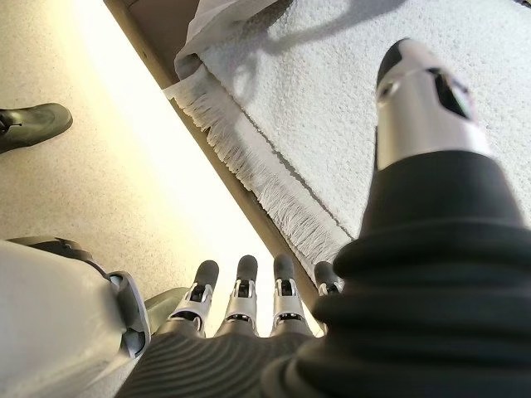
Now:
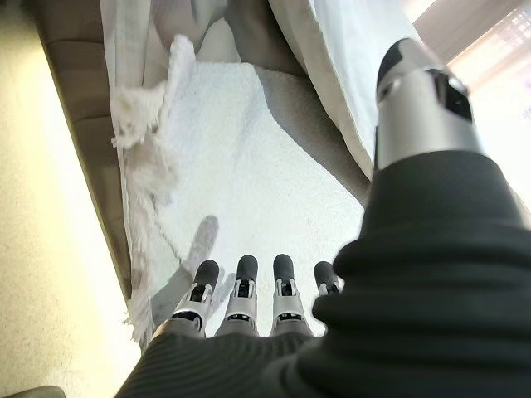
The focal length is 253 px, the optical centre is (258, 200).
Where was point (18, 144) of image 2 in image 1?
[76, 72]
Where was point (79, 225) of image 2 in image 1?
[160, 146]
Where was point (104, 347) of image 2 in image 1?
[220, 252]
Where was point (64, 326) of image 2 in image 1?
[179, 237]
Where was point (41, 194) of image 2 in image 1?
[116, 120]
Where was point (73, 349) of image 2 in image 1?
[193, 256]
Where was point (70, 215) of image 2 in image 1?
[149, 137]
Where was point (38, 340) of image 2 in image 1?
[162, 251]
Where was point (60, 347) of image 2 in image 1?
[182, 255]
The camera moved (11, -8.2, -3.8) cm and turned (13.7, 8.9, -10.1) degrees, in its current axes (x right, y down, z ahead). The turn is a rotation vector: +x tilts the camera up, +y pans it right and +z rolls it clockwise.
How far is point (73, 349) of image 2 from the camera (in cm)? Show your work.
Match in image 1: (193, 256)
Lens distortion: small
Corrected for the turn = (193, 256) rotated by (-13.7, -8.9, 10.1) degrees = (125, 311)
Shift in x = 125 - 73 = 52 px
Pixels from centre = 125 - 258 = -133 px
Depth = (focal length · move right - pixels from centre · move ahead) / shift = (253 · 11 - (-133) · (-3.8)) / 52 = (2783 - 505.4) / 52 = 2277.6 / 52 = 43.8 cm
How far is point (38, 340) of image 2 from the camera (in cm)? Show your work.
Match in image 1: (162, 251)
Lens distortion: small
Corrected for the turn = (162, 251) rotated by (-13.7, -8.9, 10.1) degrees = (89, 300)
Shift in x = 89 - 38 = 51 px
Pixels from centre = 89 - 258 = -169 px
Depth = (focal length · move right - pixels from centre · move ahead) / shift = (253 · 11 - (-169) · (-3.8)) / 51 = (2783 - 642.2) / 51 = 2140.8 / 51 = 42.0 cm
